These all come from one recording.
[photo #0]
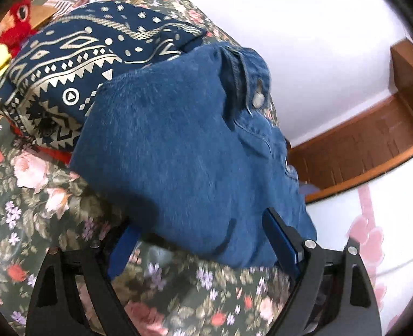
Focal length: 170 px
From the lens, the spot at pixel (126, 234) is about 8.1 centimeters away.
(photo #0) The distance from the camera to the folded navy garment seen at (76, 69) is 6.8 centimeters.
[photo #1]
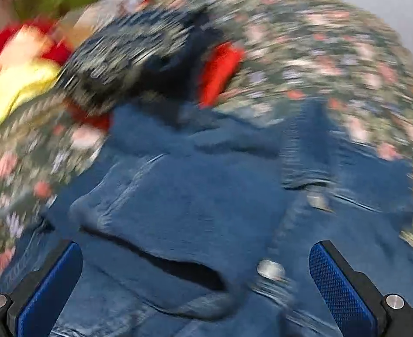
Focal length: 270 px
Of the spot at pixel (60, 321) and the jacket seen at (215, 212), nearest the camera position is the spot at pixel (60, 321).
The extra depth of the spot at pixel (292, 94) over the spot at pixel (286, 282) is 16.6 centimeters.
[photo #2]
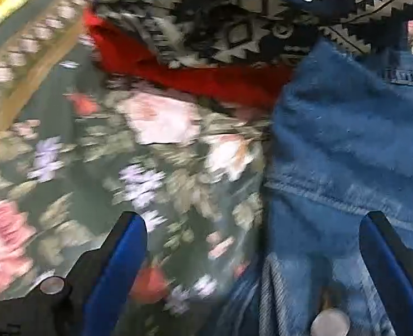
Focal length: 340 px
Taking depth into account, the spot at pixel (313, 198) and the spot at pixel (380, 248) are 9.7 centimeters apart.
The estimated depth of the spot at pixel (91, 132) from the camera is 21.0 centimeters.
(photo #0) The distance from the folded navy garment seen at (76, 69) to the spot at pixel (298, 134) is 241.9 centimeters.
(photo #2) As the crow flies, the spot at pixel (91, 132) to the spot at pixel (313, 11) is 15.0 centimeters.
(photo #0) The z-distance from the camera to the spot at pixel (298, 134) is 202.5 centimeters.
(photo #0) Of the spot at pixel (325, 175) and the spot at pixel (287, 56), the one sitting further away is the spot at pixel (325, 175).
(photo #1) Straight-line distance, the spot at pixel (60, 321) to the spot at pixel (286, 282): 18.8 centimeters.
